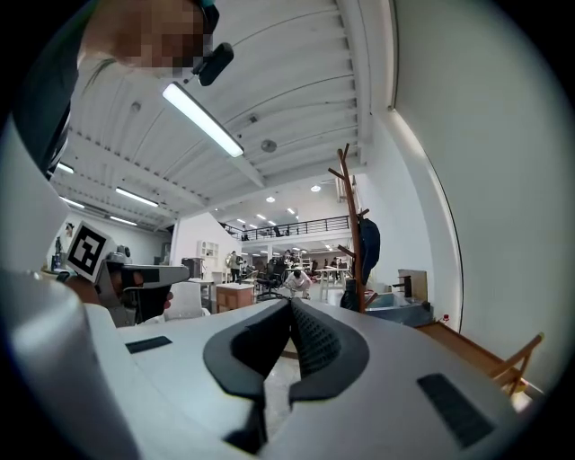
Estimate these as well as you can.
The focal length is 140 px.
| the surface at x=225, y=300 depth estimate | 2.40 m |
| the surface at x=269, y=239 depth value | 4.88 m |
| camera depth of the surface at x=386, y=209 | 1.63 m |
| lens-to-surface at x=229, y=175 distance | 2.87 m |
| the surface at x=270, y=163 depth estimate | 2.55 m |
